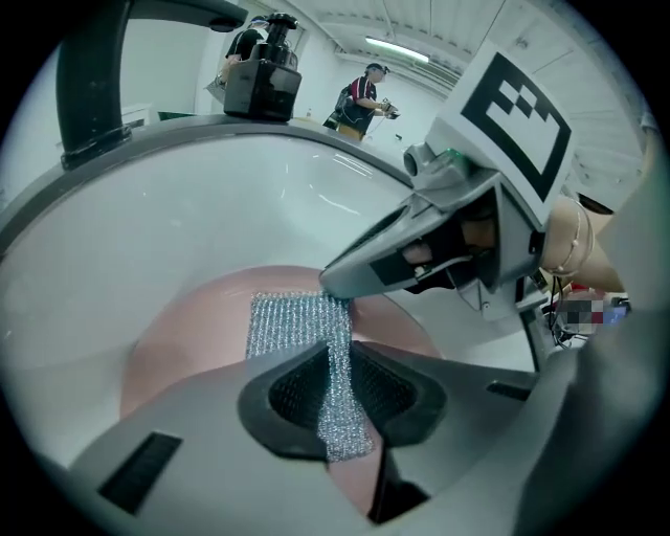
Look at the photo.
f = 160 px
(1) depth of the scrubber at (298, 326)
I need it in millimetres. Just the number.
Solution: 127
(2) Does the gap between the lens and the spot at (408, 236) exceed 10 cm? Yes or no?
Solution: no
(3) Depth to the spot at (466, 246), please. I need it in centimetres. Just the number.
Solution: 7.5
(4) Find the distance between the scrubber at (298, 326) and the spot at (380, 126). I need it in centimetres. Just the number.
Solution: 458.2
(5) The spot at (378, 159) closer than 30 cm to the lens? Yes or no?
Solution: yes
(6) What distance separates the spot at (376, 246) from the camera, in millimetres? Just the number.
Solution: 88
